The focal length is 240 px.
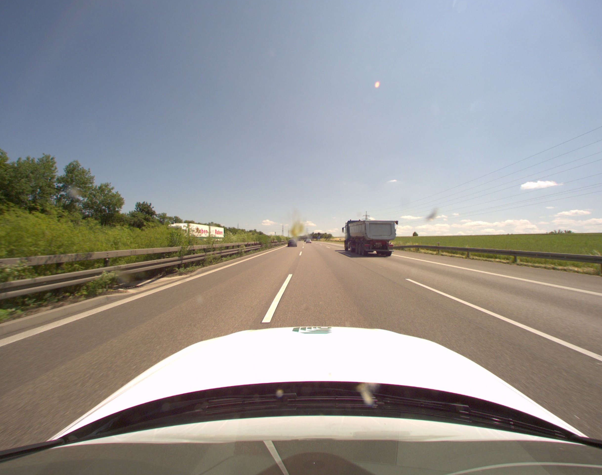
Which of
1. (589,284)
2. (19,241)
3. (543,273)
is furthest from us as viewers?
(543,273)

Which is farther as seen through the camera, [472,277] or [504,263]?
[504,263]

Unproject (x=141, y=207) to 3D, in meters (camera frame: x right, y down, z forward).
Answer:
(-31.77, -6.01, 48.93)

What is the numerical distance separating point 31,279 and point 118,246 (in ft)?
10.3

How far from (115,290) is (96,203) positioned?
42349 millimetres

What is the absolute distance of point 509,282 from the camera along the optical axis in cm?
767

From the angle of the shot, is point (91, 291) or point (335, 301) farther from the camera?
point (91, 291)

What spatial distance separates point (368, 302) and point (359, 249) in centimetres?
1698

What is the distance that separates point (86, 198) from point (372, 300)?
46472 mm

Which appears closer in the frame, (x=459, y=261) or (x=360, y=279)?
(x=360, y=279)

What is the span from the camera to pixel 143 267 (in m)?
8.37

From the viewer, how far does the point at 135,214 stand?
1803 inches

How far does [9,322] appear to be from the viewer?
168 inches

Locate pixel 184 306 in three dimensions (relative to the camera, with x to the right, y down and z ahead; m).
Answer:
(-2.65, 1.55, 5.57)

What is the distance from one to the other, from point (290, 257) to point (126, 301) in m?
13.9

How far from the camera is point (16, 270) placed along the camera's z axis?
5021 millimetres

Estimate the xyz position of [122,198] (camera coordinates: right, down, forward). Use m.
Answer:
(-30.00, -6.61, 41.52)

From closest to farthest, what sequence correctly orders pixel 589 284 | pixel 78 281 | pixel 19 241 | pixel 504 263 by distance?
pixel 19 241 < pixel 78 281 < pixel 589 284 < pixel 504 263

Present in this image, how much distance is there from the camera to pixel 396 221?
61.6 feet

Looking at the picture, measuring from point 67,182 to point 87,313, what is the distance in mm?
38217

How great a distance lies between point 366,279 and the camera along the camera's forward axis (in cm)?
864

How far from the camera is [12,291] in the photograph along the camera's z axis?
4.73 m

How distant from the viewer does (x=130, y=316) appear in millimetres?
4972
